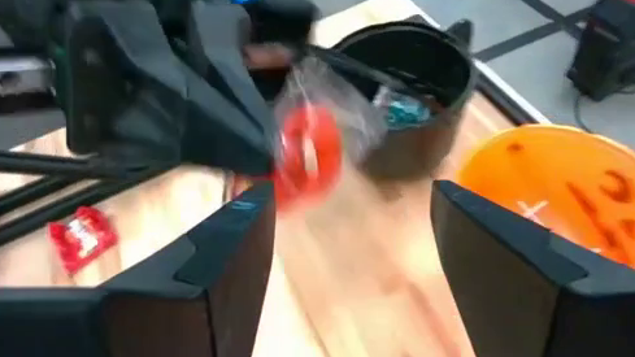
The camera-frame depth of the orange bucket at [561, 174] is seventeen inches.
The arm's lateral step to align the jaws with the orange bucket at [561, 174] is nine inches to the right.
